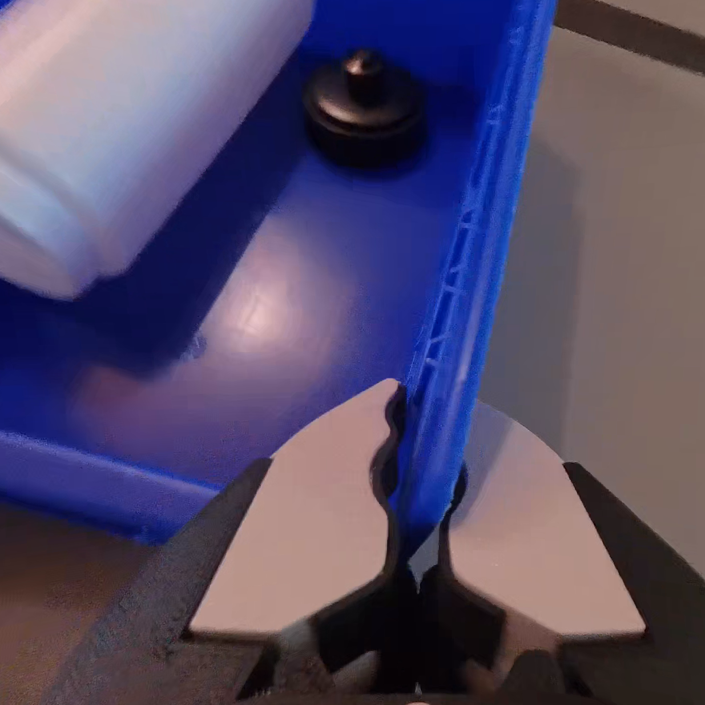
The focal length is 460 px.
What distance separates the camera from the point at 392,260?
8.94 inches

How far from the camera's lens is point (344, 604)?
0.210 feet

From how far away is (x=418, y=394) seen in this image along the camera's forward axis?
12.2 centimetres

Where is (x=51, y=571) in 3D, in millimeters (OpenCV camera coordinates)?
(-99, 76, 162)

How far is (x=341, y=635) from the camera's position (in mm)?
65

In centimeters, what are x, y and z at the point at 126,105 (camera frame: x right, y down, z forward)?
(-7.4, -8.1, 18.7)

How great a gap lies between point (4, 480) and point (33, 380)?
83 mm

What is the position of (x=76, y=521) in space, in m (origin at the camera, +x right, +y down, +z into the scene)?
(-0.088, 0.058, 0.160)

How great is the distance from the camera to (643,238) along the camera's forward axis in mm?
234

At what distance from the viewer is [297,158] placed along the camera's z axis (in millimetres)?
261

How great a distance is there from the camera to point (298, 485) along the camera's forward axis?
88 mm

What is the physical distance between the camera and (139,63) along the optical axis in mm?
192

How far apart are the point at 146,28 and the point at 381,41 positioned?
0.14m

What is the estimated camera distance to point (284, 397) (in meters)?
0.19
